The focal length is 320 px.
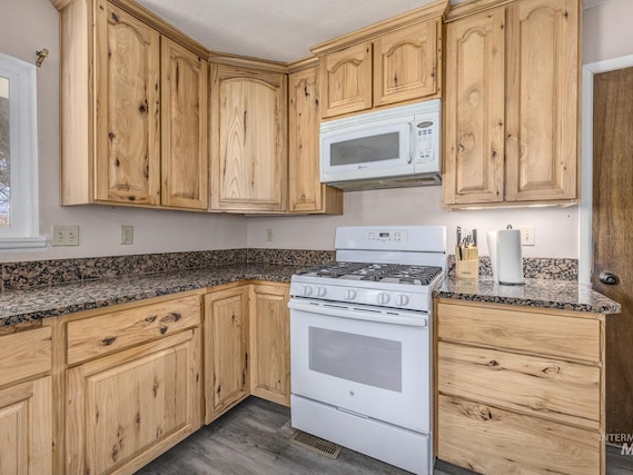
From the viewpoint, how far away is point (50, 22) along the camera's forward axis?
1.65 meters

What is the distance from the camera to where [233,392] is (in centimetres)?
200

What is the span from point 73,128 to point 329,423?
2.00 m

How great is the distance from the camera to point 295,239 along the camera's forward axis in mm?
2651

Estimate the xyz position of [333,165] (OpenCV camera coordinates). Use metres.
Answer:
(0.11, -0.46, 2.04)

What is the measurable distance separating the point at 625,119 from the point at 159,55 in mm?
2530

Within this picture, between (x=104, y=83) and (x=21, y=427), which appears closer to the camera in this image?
(x=21, y=427)

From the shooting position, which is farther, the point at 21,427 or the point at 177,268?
the point at 177,268

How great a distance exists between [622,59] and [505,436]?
1.95 meters

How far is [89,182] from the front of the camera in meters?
1.57

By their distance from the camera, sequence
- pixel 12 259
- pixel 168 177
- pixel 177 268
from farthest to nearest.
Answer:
pixel 177 268
pixel 168 177
pixel 12 259

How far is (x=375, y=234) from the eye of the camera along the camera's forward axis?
7.06 feet

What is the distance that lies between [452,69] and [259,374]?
2141mm

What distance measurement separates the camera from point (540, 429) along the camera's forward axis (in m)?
1.32

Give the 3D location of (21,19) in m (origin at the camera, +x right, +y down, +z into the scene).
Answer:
(-1.39, -1.03, 1.56)

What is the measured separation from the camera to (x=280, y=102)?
233cm

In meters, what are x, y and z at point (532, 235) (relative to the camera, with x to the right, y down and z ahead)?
(1.25, -0.01, 1.81)

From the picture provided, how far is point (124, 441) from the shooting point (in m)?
1.43

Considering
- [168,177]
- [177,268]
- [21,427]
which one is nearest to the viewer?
[21,427]

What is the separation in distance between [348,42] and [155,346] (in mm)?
2008

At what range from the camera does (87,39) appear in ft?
5.15

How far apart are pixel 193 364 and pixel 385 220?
4.90 feet

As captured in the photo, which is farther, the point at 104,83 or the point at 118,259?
the point at 118,259
